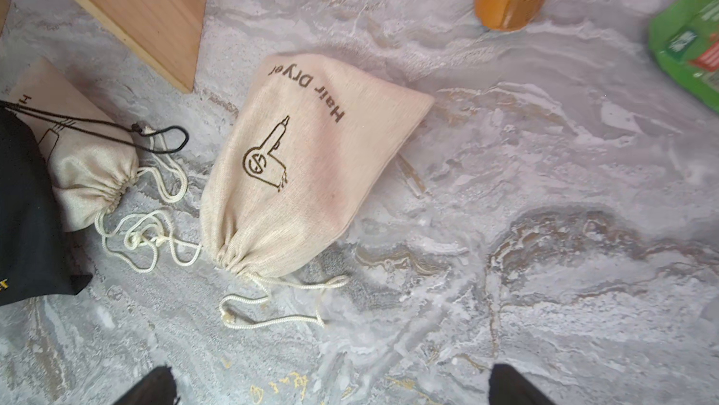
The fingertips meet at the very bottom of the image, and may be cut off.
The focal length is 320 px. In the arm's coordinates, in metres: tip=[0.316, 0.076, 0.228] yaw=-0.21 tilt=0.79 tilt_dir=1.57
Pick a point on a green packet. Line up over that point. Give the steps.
Green packet: pixel (705, 59)
Where the gripper would land: (377, 333)
Gap right in the picture: about 0.290 m
Gap up in the picture: about 0.212 m
Picture right, in the arm's axes = (cos(yaw), sin(yaw)) = (cos(-0.21), sin(-0.21)) = (0.978, -0.208)
Picture up, in the arm's axes = (-sin(yaw), cos(yaw)) = (0.208, 0.978)
Move = gap right * picture right + gap up * picture up = 0.290 * (0.978, -0.208) + 0.212 * (0.208, 0.978) = (0.328, 0.147) m
Target = tip + move = (0.316, 0.076) + (0.328, 0.147) = (0.644, 0.223) m
Length of the move = sqrt(0.328^2 + 0.147^2) = 0.359 m
Lined up to begin with (within 0.02 m)? 0.359 >= 0.02, so no
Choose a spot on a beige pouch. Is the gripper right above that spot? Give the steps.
Beige pouch: pixel (324, 125)
Where the gripper would land: (377, 333)
Gap right in the picture: about -0.034 m
Gap up in the picture: about 0.164 m
Picture right, in the arm's axes = (cos(yaw), sin(yaw)) = (cos(-0.21), sin(-0.21)) = (0.978, -0.208)
Picture up, in the arm's axes = (-sin(yaw), cos(yaw)) = (0.208, 0.978)
Move = gap right * picture right + gap up * picture up = -0.034 * (0.978, -0.208) + 0.164 * (0.208, 0.978) = (0.001, 0.167) m
Target = tip + move = (0.316, 0.076) + (0.001, 0.167) = (0.317, 0.243) m
Length of the move = sqrt(0.001^2 + 0.167^2) = 0.167 m
Lined up (within 0.02 m)? 0.167 >= 0.02, so no
